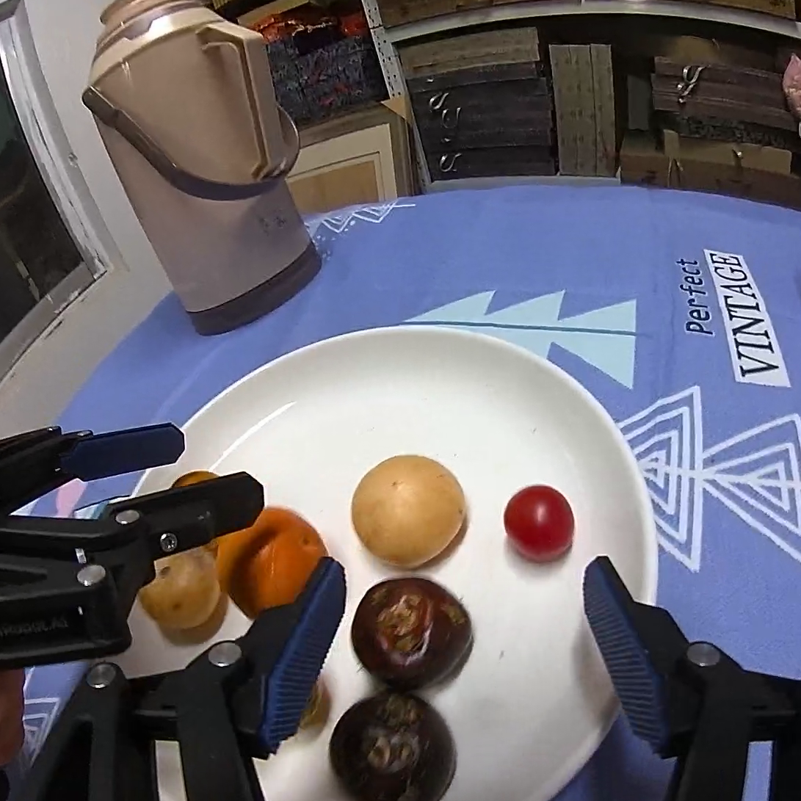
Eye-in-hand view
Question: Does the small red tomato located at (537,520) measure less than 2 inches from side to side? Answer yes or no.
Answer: Yes

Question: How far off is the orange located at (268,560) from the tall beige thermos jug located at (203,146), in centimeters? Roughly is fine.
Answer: ~35 centimeters

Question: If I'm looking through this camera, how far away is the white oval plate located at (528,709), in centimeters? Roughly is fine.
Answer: ~13 centimeters

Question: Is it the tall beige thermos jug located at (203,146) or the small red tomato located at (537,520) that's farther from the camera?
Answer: The tall beige thermos jug

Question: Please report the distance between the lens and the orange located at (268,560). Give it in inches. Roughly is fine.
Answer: ~5 inches

